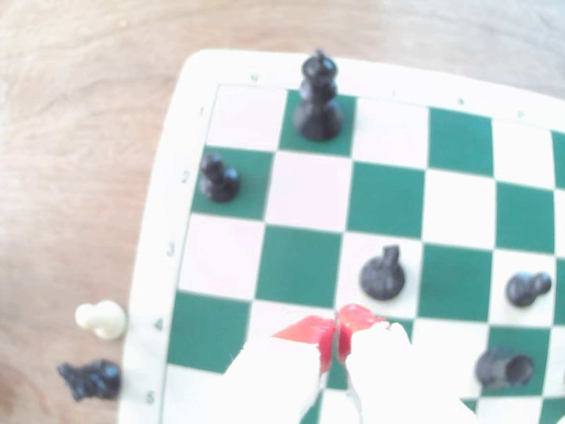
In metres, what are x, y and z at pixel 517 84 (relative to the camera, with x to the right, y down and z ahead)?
(0.137, -0.076, 0.245)

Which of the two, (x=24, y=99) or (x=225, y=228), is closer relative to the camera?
(x=225, y=228)

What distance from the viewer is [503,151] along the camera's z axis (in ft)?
0.76

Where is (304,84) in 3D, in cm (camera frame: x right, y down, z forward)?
(0.9, -5.6, 20.5)

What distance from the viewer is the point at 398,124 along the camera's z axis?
241 millimetres

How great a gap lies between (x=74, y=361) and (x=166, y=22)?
0.677ft

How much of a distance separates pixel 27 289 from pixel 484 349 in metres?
0.24

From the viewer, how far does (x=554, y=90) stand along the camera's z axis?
0.796 feet

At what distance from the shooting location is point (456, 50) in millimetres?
254

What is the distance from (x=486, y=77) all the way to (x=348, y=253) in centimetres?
13.2

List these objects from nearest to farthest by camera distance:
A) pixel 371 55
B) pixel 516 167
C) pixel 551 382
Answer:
pixel 551 382 < pixel 516 167 < pixel 371 55

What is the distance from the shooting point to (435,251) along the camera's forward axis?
0.22 m

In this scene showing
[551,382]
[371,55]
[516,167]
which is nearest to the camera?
[551,382]

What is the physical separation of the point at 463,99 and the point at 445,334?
0.414 ft

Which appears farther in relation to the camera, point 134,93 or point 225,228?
point 134,93

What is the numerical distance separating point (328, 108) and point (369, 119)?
0.03m

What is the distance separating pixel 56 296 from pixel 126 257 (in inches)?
1.89

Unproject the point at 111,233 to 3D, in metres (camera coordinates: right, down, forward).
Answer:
(-0.088, 0.010, 0.236)

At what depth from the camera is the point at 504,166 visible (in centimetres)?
23.0

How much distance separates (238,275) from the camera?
22.4cm

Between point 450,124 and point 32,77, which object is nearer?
point 450,124

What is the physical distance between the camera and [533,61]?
0.820ft

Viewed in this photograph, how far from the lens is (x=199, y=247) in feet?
0.75
